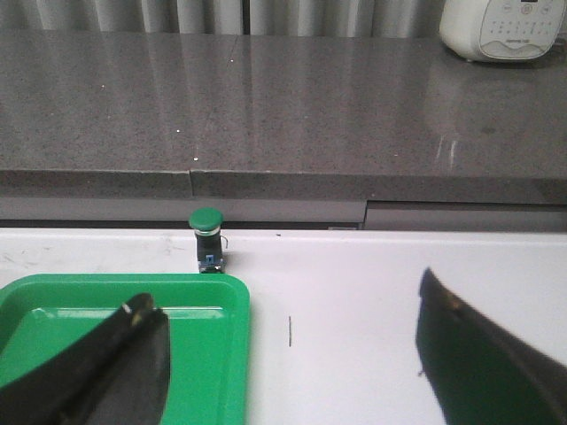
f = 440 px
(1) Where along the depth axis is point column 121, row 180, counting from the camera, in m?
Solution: 0.543 metres.
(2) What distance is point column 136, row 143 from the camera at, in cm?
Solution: 59.4 centimetres.
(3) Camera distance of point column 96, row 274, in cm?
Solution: 47.7 centimetres.
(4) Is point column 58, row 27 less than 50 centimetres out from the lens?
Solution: No.
